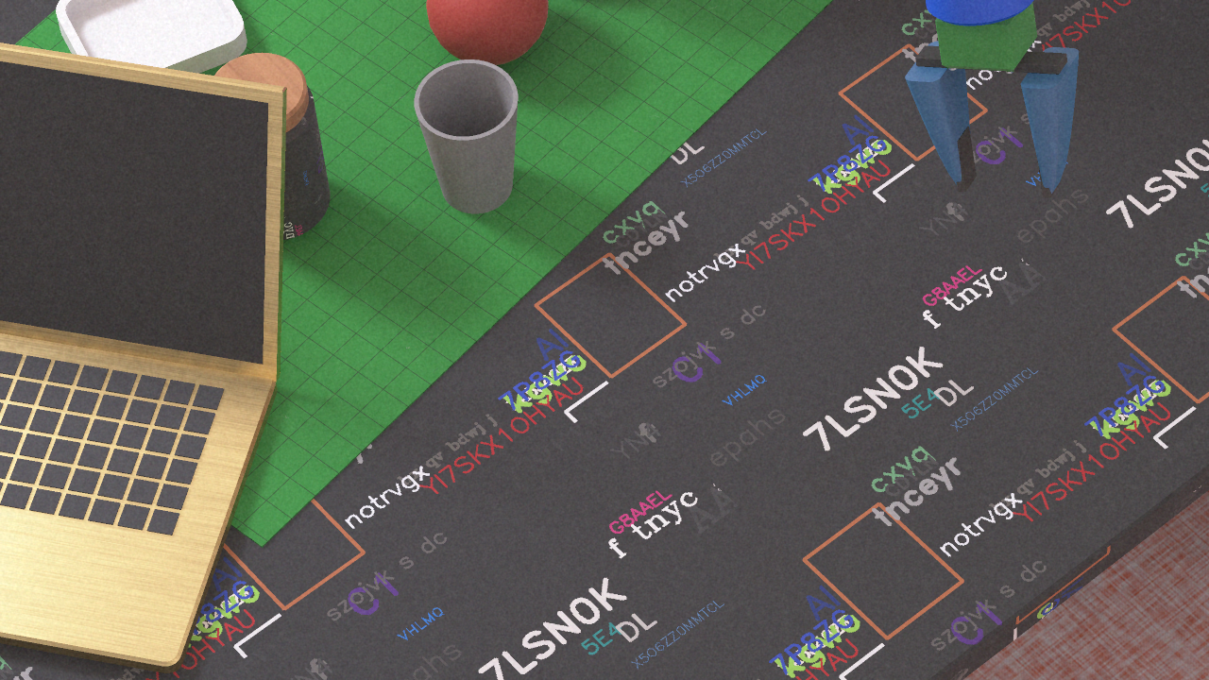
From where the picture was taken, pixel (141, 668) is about 2.51 m away.
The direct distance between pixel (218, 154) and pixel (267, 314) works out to 0.11 m.
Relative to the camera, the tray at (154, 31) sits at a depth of 2.81 m.
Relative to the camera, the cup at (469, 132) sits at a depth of 2.71 m.
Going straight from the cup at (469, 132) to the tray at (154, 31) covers 0.25 m.
